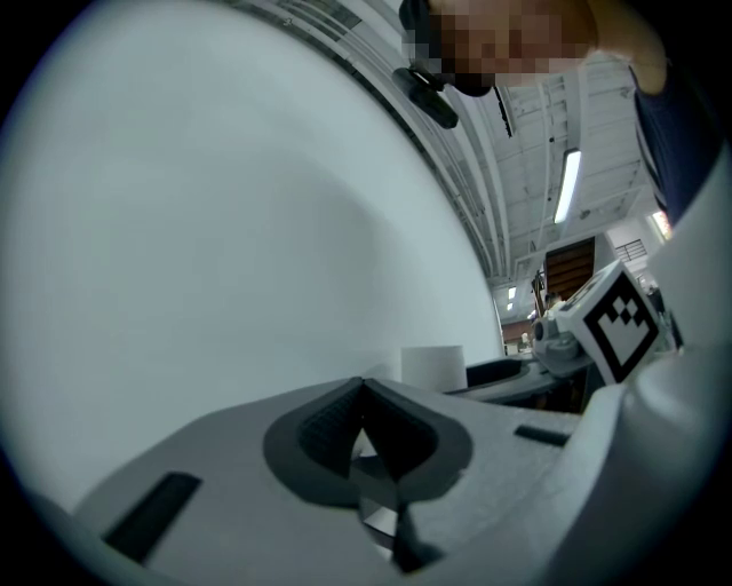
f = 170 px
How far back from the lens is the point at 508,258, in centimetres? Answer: Looks like 241.3 cm.
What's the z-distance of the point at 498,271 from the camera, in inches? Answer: About 115.6 in from the camera.
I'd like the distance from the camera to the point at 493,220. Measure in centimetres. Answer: Somewhere near 164.9 cm.
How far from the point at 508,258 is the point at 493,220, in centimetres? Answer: Approximately 122.8 cm.
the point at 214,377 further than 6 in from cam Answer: nope
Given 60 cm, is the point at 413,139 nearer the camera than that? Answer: nope
